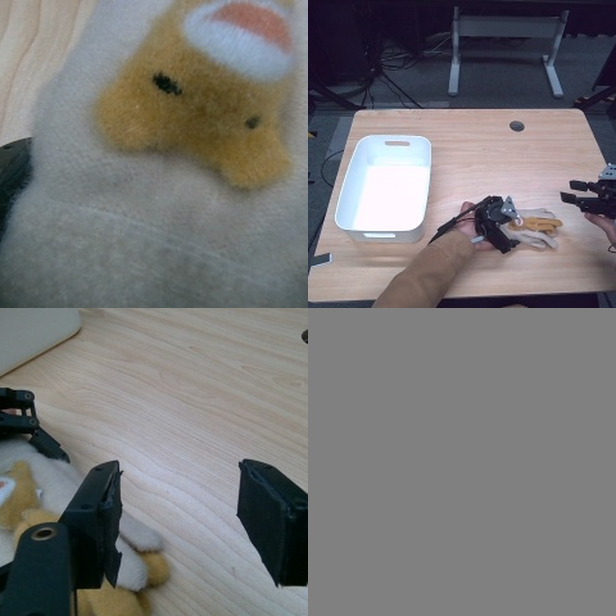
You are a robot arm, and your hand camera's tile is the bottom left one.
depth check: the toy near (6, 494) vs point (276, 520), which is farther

toy near (6, 494)

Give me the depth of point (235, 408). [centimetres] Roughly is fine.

27

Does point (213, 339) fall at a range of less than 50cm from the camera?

yep

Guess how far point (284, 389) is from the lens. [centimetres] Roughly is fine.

28

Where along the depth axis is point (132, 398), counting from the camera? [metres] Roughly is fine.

0.30

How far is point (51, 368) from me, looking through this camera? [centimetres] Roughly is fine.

36

